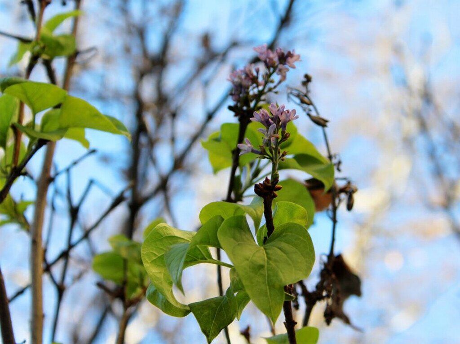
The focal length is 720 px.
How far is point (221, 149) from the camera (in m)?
0.531
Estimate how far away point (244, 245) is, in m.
0.362
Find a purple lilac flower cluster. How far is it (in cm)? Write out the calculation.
Location: (253, 73)
Edge pixels: (230, 93), (294, 50)
Size in pixels = √((294 - 230)² + (93 - 50)²) = 77 px
Physical size ≈ 5.2 cm
Depth = focal length · physical size / size in pixels = 720 · 5.2 / 77 = 48.6 cm
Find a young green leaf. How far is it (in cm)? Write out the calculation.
Location: (268, 261)
Edge pixels: (226, 219), (292, 283)
Size in pixels = √((292 - 226)² + (283 - 219)²) = 92 px
Physical size ≈ 4.6 cm
Depth = focal length · physical size / size in pixels = 720 · 4.6 / 92 = 36.0 cm
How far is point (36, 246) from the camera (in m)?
0.524
